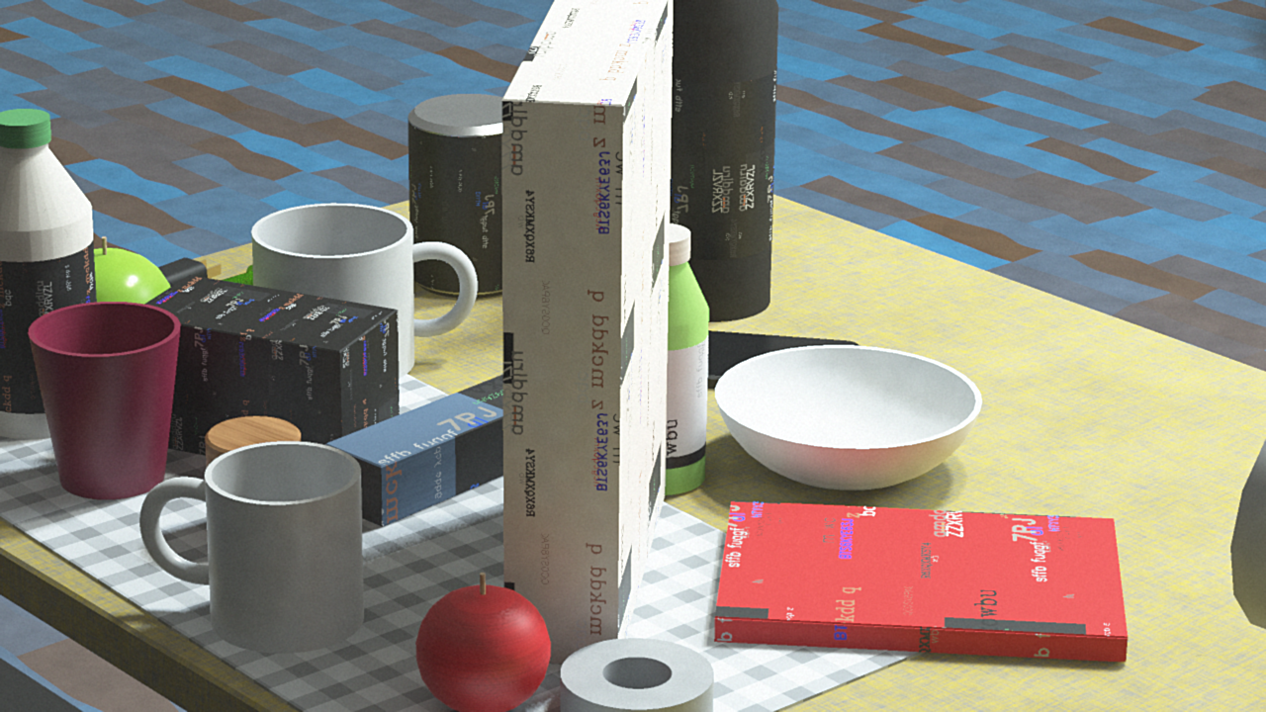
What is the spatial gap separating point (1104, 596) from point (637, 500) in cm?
23.2

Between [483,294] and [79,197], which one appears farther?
[483,294]

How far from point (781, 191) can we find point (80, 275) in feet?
7.78

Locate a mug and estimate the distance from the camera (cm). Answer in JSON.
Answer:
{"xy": [273, 545], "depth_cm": 153.5}

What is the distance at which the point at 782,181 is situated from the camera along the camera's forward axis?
4.12 m

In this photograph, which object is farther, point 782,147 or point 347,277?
point 782,147

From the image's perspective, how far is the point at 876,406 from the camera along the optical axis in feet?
5.94

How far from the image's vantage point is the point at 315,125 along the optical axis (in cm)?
431.2

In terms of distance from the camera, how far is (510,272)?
1477 millimetres

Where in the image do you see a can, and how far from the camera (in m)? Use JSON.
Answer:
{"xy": [457, 188], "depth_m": 1.968}

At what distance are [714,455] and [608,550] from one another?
26.9 centimetres

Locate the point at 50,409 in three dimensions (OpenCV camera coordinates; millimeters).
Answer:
(-303, 28, 1703)

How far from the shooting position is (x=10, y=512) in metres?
1.70

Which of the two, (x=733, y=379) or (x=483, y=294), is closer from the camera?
(x=733, y=379)

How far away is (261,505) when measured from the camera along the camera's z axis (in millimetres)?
1528

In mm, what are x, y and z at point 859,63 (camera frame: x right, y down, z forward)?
(319, -411, 4596)

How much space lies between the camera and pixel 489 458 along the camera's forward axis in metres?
1.74

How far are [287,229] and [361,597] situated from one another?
14.89 inches

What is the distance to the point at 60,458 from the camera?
1716mm
